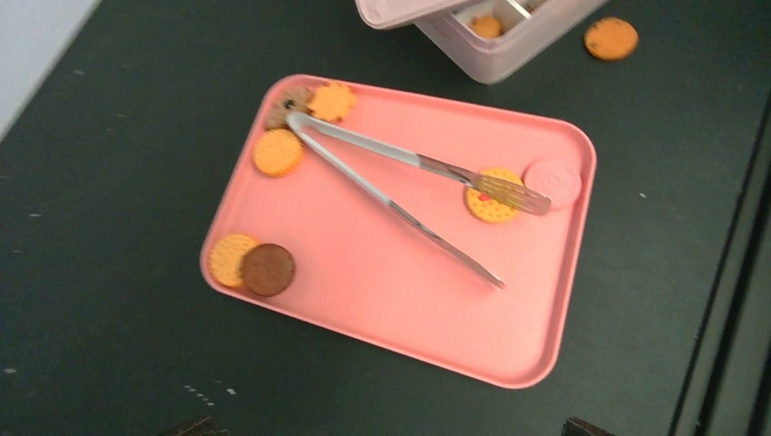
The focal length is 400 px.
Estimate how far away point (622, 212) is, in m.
0.32
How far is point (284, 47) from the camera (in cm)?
41.9
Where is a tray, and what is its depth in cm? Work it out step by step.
Location: (381, 288)
Edge pixels: (367, 340), (445, 100)
Size in pixels = √((445 − 367)² + (340 − 100)²) = 252 px
Real size ≈ 22.4 cm
Depth = focal length × real size / size in pixels = 400 × 22.4 / 252 = 35.6 cm
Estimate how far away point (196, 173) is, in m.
0.39
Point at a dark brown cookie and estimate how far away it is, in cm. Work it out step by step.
Location: (268, 261)
Edge pixels: (241, 270), (295, 270)
Size in pixels = 295 − 241 = 54 px
Real size ≈ 4.4 cm
Depth = focal length × real size / size in pixels = 400 × 4.4 / 54 = 32.6 cm
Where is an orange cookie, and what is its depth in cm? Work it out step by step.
Location: (611, 38)
Edge pixels: (584, 39), (637, 39)
Size in pixels = 637 − 584 = 53 px
Real size ≈ 4.5 cm
Depth = focal length × real size / size in pixels = 400 × 4.5 / 53 = 34.0 cm
